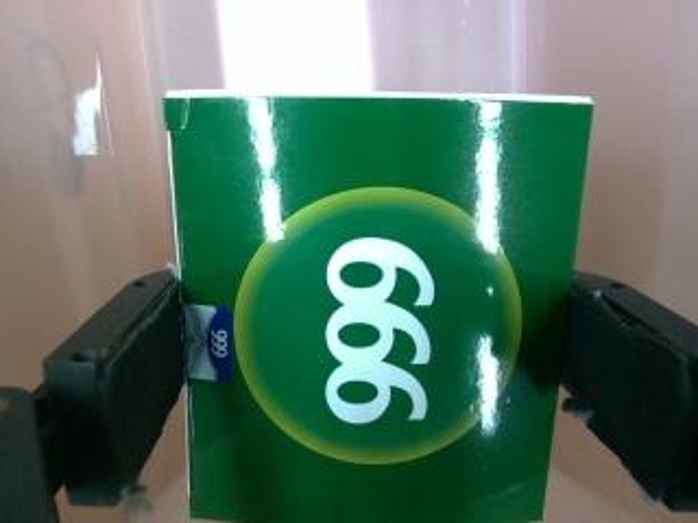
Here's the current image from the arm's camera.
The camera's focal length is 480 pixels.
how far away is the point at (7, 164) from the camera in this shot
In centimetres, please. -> About 18.5 centimetres.
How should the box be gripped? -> Gently, by its opposite sides, without crushing it.
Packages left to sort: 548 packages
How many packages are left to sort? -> 548 packages
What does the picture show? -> A glossy green box with a yellow-edged circle and white printed characters sits between two black gripper fingers against a pale pinkish background.
